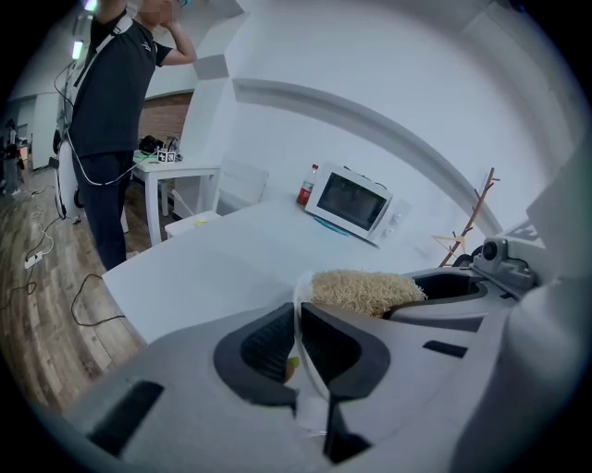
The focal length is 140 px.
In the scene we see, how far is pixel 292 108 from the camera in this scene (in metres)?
0.834

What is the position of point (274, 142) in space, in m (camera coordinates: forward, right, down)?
(0.953, -0.171, -0.721)

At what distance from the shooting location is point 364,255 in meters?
0.487

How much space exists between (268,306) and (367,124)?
1.202 metres

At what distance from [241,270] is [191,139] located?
1393 mm

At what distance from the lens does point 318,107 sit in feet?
2.617

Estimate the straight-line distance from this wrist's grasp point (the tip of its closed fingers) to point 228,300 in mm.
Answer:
124

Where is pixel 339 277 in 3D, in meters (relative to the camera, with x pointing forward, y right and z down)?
(0.107, 0.035, 0.034)

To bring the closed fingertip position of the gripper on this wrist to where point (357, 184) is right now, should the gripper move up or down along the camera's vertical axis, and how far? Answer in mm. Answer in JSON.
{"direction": "up", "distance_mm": 269}

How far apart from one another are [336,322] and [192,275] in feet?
0.676

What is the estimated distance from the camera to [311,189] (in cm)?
70.2

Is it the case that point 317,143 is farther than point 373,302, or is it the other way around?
point 317,143

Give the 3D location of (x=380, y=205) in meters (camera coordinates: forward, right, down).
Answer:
(0.538, 0.360, -0.131)

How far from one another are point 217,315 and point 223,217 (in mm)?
264

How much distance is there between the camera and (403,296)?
77 mm

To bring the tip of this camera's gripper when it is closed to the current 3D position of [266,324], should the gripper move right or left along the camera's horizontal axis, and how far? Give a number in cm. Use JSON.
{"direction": "left", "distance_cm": 2.5}

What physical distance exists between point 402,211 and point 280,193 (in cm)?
84.4

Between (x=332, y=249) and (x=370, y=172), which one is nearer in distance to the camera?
(x=332, y=249)

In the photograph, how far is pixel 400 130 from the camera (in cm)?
67.5

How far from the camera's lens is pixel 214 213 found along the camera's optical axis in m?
0.914

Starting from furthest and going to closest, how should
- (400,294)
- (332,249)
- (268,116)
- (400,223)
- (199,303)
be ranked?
(268,116) → (400,223) → (332,249) → (199,303) → (400,294)

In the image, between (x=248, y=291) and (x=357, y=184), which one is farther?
(x=357, y=184)

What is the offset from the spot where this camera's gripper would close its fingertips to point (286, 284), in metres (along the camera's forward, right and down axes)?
(0.130, -0.026, 0.032)

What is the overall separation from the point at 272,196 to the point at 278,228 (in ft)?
2.502

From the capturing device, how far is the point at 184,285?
15.8 centimetres

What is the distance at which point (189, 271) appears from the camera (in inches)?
7.04

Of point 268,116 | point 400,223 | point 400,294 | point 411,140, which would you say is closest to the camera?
point 400,294
